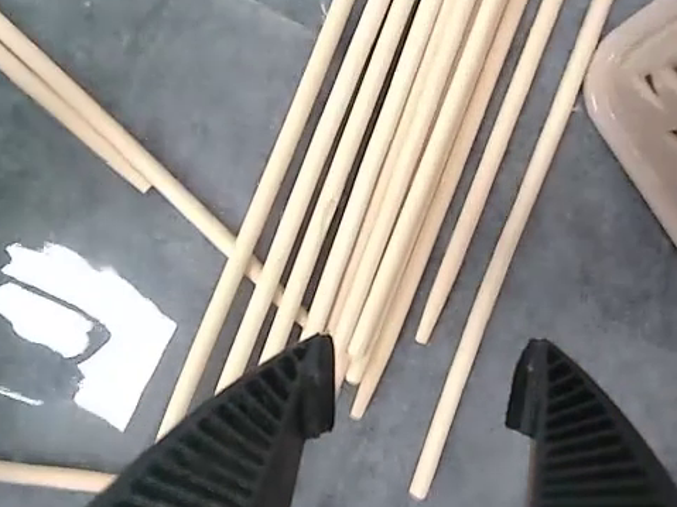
Question: So how far away from us is the chopsticks at (400,154) in this picture? Write numbers in words.
Answer: Nineteen centimetres.

Question: Give me the depth of point (125,311). Write numbers in words.
Answer: Twenty centimetres.

Question: Find the depth of point (626,168). Write numbers in words.
Answer: Nineteen centimetres.

Question: Next, the distance between point (130,274) and the chopsticks at (400,154). Write numbers in words.
Answer: Nine centimetres.

Question: Please compute the straight-line distance between point (564,76) and point (656,407). Write numbers in words.
Answer: Eleven centimetres.

